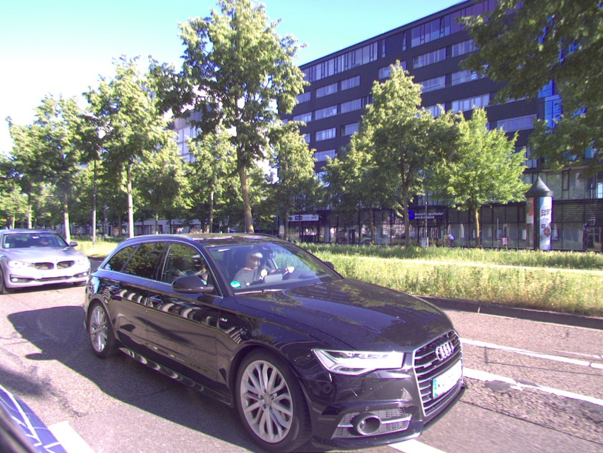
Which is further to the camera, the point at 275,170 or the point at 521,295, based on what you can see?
the point at 275,170

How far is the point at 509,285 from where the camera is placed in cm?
670

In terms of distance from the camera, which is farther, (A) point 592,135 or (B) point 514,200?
(B) point 514,200

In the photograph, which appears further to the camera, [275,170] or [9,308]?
[275,170]

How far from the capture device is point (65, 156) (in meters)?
25.4

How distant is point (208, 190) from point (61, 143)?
1180 centimetres

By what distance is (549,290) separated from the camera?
637 cm

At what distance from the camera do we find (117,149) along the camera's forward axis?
733 inches

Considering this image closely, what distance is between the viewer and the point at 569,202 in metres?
36.3

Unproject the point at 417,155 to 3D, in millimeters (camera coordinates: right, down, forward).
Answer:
(6323, -3745, 20141)

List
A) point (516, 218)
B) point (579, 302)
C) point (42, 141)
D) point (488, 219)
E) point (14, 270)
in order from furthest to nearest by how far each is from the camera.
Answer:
1. point (488, 219)
2. point (516, 218)
3. point (42, 141)
4. point (14, 270)
5. point (579, 302)

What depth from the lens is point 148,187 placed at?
131 ft

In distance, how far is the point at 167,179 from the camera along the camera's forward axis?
136ft

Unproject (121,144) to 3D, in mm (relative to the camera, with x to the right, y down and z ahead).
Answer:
(-9289, -4111, 19947)

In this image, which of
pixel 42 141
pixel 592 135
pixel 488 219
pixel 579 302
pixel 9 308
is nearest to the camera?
pixel 579 302

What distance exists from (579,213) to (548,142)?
27190mm

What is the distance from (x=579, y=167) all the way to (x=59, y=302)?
59.9 ft

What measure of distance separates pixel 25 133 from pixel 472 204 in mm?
32228

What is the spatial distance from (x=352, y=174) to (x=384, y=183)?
1081cm

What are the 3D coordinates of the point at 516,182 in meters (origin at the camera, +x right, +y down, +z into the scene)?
(15.58, -3.09, 26.51)

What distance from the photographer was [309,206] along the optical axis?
137 ft

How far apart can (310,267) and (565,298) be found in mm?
4798

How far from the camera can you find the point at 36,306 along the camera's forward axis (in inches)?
308
